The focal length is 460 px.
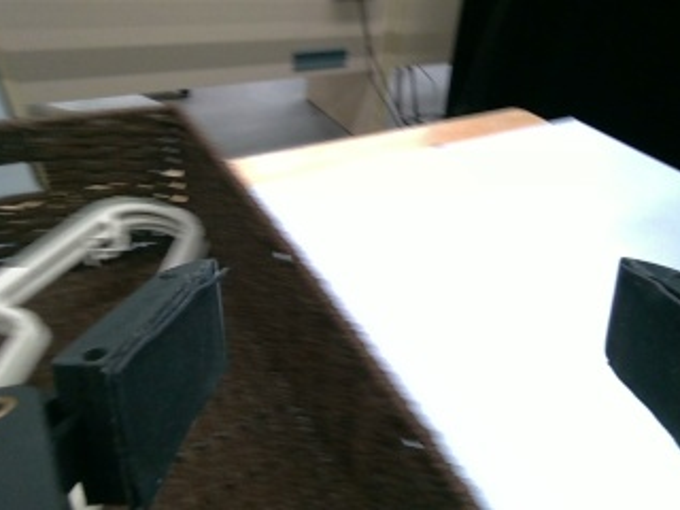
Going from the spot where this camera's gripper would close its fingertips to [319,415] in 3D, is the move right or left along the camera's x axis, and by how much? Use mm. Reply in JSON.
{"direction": "left", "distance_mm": 27}

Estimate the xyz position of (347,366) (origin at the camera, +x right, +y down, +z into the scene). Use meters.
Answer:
(0.003, 0.043, 0.178)

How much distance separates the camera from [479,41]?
4.684 feet

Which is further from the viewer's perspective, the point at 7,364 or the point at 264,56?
the point at 264,56

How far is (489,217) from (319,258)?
19.0cm

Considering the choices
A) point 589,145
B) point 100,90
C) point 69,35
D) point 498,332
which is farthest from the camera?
point 100,90

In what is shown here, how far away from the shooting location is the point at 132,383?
6.4 centimetres

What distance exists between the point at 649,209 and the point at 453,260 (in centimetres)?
27.9

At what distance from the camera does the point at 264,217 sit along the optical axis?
0.735 ft

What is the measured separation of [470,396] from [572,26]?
1.189 m

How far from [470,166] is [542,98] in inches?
35.70

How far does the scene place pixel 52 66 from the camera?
1.215 m

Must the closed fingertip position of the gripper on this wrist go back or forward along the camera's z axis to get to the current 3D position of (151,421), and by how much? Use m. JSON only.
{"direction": "back", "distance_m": 0.044}

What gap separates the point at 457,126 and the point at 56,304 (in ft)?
1.851

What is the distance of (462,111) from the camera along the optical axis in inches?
62.08

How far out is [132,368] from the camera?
0.210 feet

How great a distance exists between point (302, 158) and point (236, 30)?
101.8cm

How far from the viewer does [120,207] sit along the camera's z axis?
33.6 centimetres

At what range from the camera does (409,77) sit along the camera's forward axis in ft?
6.392

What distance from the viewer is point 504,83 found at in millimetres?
1404

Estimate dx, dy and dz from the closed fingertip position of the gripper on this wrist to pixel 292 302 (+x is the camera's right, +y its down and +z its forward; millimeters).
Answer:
(-39, 15, 107)

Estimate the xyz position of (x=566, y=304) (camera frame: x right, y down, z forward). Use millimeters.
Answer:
(190, 42, 374)

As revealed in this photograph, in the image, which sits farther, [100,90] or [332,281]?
[100,90]

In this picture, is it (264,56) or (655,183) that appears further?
(264,56)

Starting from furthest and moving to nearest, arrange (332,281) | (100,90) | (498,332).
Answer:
(100,90) → (332,281) → (498,332)

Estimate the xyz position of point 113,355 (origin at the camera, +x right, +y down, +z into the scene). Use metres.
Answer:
(-0.030, 0.013, 0.062)

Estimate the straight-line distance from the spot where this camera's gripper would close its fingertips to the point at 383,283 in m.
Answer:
0.267
